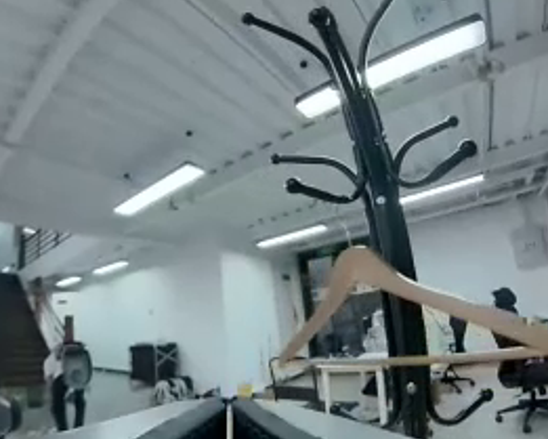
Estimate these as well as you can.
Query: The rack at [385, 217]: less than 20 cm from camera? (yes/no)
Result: No.
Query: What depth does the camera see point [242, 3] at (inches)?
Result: 64.2 in.
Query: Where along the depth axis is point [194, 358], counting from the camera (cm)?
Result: 442.6 cm.
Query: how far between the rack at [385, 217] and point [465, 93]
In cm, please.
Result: 295.8 cm.
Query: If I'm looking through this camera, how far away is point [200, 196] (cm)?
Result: 347.2 cm.
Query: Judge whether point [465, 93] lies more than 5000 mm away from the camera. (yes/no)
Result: No.
